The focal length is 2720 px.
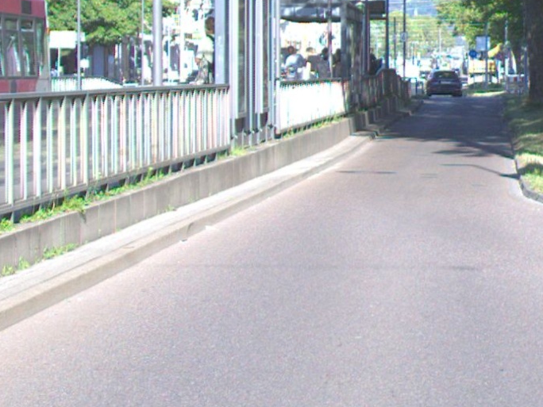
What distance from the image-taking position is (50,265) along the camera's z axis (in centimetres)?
1955

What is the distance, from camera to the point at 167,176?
27.2 m

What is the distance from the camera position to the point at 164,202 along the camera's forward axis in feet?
85.8

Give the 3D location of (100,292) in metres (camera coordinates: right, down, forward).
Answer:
(-1.20, 0.62, 19.25)

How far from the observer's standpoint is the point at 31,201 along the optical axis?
19.7 m

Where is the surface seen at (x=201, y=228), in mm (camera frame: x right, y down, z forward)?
(-693, 247, 26868)

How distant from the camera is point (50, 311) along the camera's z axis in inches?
690

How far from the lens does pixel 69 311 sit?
1775cm

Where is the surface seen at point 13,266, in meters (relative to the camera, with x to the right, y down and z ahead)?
(-1.71, 0.41, 18.13)

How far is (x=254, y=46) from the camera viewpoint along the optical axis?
1471 inches

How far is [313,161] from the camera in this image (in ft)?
147

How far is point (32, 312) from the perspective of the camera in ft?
56.9
